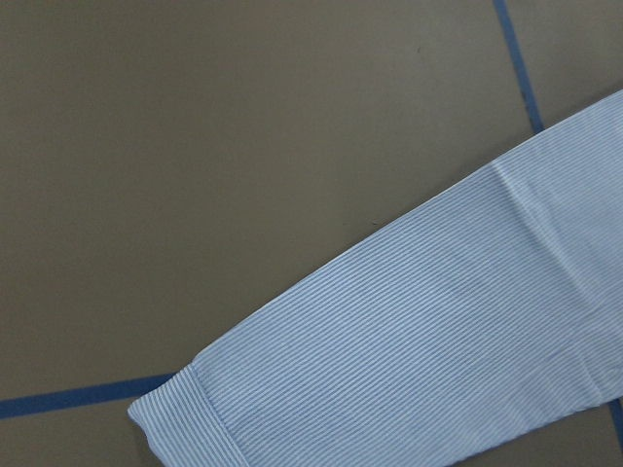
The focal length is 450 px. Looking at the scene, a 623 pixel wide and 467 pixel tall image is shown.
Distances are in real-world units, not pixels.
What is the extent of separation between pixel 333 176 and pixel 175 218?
0.11 meters

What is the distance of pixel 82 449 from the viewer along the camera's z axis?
250mm

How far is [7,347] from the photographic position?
0.840ft

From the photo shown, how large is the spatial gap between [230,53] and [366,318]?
0.21 meters

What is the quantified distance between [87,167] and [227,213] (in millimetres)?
92

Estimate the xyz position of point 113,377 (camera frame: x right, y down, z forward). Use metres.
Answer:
(-0.115, 0.081, 0.261)

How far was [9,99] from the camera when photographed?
0.949 feet

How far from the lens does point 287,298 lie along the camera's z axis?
11.17 inches

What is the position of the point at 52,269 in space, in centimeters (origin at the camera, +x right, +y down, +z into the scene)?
(-15.5, 2.0, 26.9)

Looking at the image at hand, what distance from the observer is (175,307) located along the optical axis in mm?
275

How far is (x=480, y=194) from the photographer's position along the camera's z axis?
0.32m

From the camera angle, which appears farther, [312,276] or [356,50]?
[356,50]

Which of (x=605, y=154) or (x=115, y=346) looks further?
(x=605, y=154)

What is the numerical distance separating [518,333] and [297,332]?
14.9 cm

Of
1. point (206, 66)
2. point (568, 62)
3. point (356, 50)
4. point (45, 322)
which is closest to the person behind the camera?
point (45, 322)

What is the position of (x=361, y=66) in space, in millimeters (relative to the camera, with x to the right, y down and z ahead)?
(37, -125, 334)

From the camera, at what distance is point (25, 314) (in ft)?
0.86

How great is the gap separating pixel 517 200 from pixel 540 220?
22 millimetres

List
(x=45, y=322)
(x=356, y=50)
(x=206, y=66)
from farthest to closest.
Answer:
(x=356, y=50) → (x=206, y=66) → (x=45, y=322)

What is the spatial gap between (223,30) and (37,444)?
0.29 metres

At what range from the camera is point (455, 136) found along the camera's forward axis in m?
0.33

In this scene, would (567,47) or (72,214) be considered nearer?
(72,214)

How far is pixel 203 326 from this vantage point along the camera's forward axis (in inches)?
10.83
